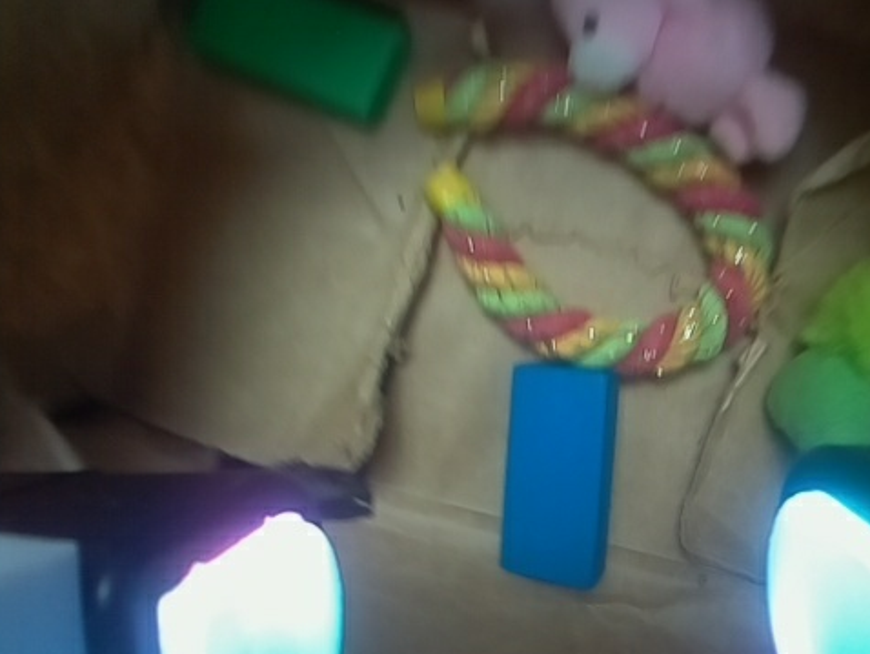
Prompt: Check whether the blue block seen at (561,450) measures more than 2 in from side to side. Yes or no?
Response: No.

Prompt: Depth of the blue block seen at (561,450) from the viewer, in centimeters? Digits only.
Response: 17.4

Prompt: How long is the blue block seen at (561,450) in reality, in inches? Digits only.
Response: 2.5

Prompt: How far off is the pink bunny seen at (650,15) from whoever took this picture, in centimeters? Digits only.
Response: 15.5

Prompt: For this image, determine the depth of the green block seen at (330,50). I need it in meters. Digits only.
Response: 0.175

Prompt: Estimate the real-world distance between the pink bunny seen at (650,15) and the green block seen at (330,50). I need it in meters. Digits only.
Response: 0.093

